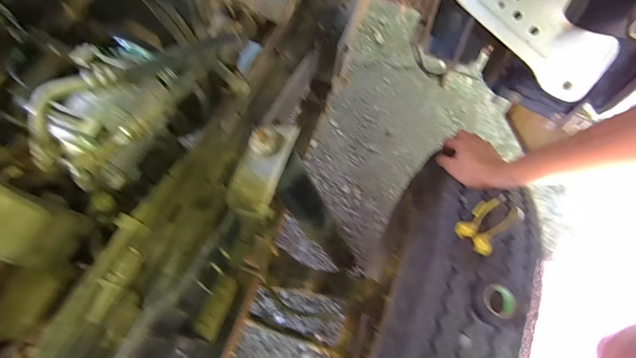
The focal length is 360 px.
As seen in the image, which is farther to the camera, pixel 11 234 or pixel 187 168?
pixel 187 168

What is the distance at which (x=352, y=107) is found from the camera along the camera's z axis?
5.009 feet

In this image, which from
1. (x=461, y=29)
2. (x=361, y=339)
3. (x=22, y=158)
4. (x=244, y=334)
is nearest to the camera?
(x=22, y=158)

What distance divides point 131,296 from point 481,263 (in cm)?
48.8

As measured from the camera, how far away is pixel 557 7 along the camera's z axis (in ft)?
1.87

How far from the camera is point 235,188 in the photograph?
565mm

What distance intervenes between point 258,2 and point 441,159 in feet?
2.08

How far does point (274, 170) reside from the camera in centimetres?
49.4

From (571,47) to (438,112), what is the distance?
0.95 m

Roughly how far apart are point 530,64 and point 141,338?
739 millimetres

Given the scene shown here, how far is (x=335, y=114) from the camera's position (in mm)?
1499

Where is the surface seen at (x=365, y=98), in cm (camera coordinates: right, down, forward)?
(20.7, -35.1, 155.3)

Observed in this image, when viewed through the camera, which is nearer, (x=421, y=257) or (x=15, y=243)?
(x=15, y=243)

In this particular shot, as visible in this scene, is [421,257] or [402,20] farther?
[402,20]

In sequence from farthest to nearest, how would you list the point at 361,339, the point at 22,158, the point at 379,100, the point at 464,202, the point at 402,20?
the point at 402,20 > the point at 379,100 > the point at 361,339 > the point at 464,202 > the point at 22,158

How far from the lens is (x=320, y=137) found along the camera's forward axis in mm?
1454

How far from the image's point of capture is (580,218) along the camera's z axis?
49.39 inches

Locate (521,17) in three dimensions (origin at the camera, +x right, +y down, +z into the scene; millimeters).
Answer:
(338, -269, 596)

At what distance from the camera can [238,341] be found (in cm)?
113.7

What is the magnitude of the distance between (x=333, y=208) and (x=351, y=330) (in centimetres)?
51.9

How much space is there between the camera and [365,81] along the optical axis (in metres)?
1.58

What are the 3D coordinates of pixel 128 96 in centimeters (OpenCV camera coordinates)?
(-24.7, -10.7, 46.7)

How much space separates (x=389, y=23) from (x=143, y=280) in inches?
62.96
